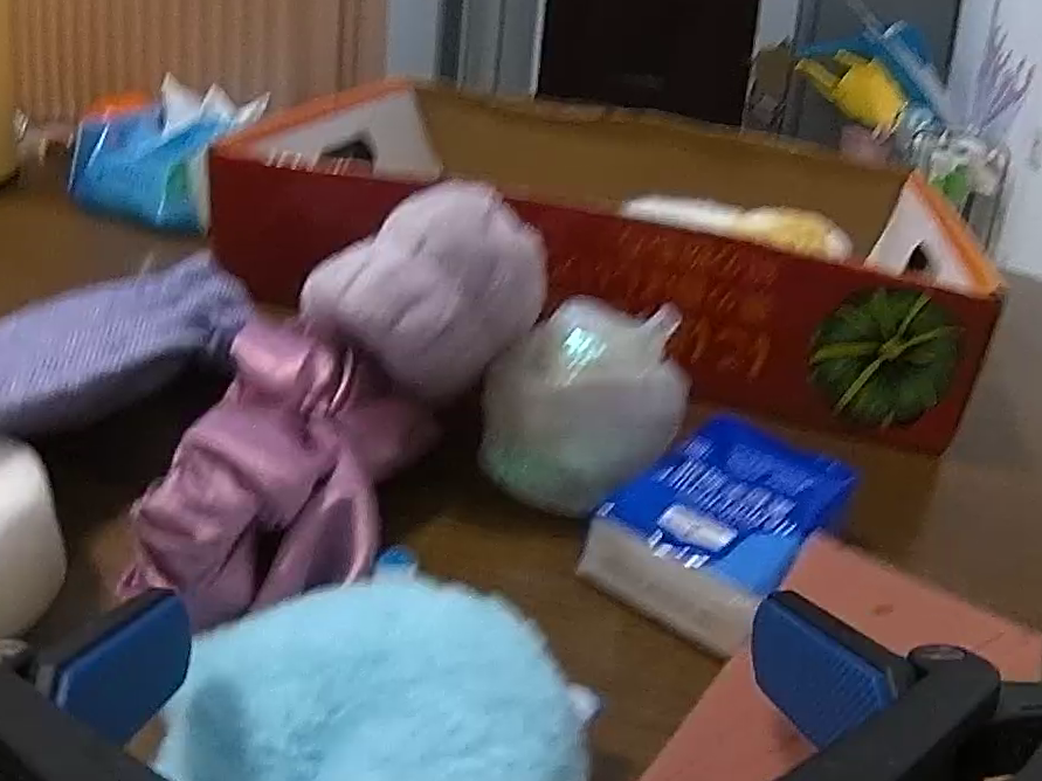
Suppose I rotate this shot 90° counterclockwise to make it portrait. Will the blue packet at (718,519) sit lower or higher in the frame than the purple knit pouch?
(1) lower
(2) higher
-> 2
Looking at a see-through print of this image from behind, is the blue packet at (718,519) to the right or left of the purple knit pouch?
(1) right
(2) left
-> 2
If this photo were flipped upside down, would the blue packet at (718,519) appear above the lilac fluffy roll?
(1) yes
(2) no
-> 1
